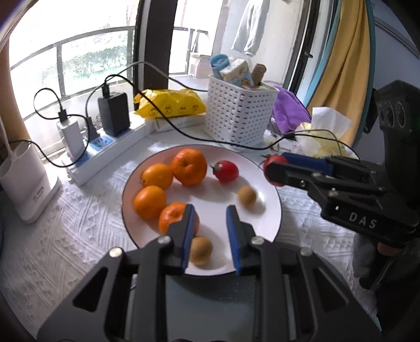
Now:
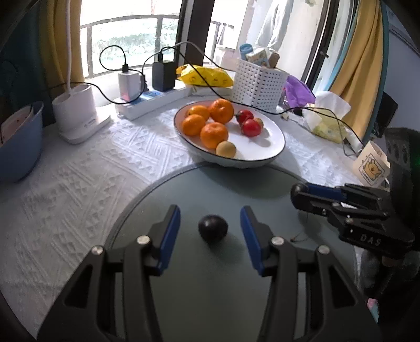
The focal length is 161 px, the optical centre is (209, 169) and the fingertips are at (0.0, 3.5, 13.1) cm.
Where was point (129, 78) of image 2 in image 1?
[66, 133]
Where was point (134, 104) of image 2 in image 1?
[78, 166]
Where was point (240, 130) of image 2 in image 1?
[220, 188]
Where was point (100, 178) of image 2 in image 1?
[59, 281]
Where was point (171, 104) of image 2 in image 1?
[127, 152]
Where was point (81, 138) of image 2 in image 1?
[32, 217]
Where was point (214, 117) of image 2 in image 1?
[180, 179]
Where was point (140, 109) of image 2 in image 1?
[87, 171]
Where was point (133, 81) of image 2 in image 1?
[72, 134]
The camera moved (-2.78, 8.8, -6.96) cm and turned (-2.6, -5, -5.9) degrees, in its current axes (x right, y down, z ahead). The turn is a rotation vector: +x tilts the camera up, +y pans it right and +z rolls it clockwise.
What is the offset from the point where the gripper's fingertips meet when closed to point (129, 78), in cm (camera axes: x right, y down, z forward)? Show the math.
Match in image 1: (66, 133)
Lens distortion: too large to triangulate
Depth ~ 23.1 cm
Right of the camera ~ -14.4 cm
Down from the camera ~ -16.4 cm
From the fingertips = (right, down, depth) - fingertips = (-14.4, -16.4, 23.1) - (0.0, 3.5, 13.1) = (-14.4, -19.9, 10.0) cm
If I closed now, would that point be between the fingertips? no
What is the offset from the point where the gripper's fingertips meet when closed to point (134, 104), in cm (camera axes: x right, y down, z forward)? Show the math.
Match in image 1: (78, 166)
Lens distortion: too large to triangulate
Depth ~ 25.5 cm
Right of the camera ~ -13.8 cm
Down from the camera ~ -11.9 cm
From the fingertips = (right, down, depth) - fingertips = (-13.8, -11.9, 25.5) - (0.0, 3.5, 13.1) = (-13.8, -15.4, 12.4) cm
If I closed now, would that point be between the fingertips? no
